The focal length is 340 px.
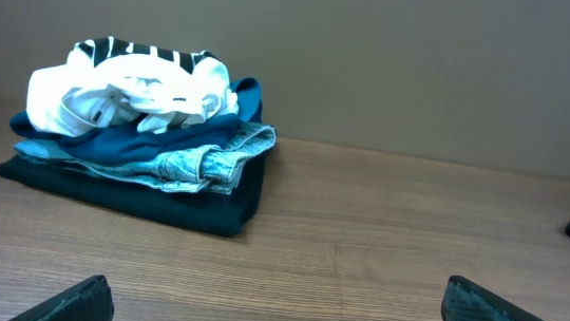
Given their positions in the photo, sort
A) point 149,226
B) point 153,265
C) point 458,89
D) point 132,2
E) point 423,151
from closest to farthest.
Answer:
1. point 153,265
2. point 149,226
3. point 132,2
4. point 458,89
5. point 423,151

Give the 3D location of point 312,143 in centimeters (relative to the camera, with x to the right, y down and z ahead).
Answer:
(5.1, -3.1, 62.8)

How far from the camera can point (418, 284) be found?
0.353 metres

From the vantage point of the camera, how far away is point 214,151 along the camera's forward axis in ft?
1.248

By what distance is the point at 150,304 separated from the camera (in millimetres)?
279

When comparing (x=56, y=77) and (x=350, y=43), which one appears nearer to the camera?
(x=56, y=77)

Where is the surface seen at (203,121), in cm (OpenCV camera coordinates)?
(-9.0, -4.2, 37.8)

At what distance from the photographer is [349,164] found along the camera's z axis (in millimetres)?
577

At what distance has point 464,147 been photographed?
64.2 centimetres

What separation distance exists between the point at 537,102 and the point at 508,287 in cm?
38.3

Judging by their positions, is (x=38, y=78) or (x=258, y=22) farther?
(x=258, y=22)

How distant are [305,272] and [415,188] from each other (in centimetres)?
28.0

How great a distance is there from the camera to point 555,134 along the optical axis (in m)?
0.630

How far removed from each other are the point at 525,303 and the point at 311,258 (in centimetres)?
22.9

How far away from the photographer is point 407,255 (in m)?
0.392

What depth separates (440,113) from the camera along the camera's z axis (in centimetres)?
61.0

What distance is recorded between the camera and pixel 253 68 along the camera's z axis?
57.1cm

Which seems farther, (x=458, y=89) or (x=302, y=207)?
(x=458, y=89)

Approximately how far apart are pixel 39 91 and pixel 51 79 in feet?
0.058

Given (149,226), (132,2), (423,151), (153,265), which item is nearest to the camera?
(153,265)

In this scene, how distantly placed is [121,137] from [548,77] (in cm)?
66.1

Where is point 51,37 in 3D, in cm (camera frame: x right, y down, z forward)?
(-37.7, -19.8, 54.8)

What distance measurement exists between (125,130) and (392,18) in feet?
1.372
